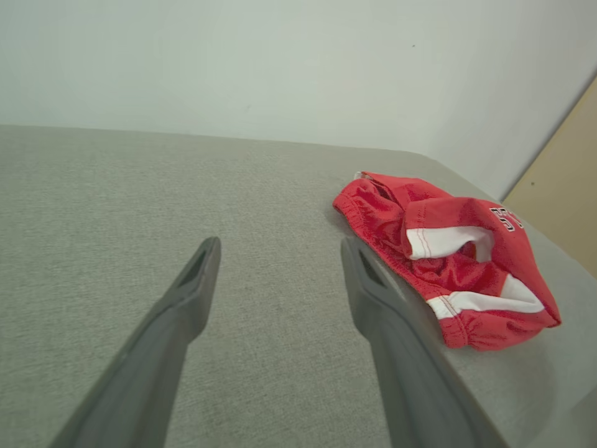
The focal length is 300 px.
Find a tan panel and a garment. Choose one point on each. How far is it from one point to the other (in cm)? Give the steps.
Tan panel: at (595, 217), depth: about 104.3 cm
Garment: at (438, 274), depth: about 27.8 cm
Offset across the image: about 100.8 cm
Depth offset = 104.3 - 27.8 = 76.5 cm
Distance = sqrt(offset across the image^2 + depth offset^2) = sqrt(100.8^2 + 76.5^2) = 126.5 cm
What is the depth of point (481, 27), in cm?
73.1
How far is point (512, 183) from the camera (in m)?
1.268
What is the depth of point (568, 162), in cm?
110.6
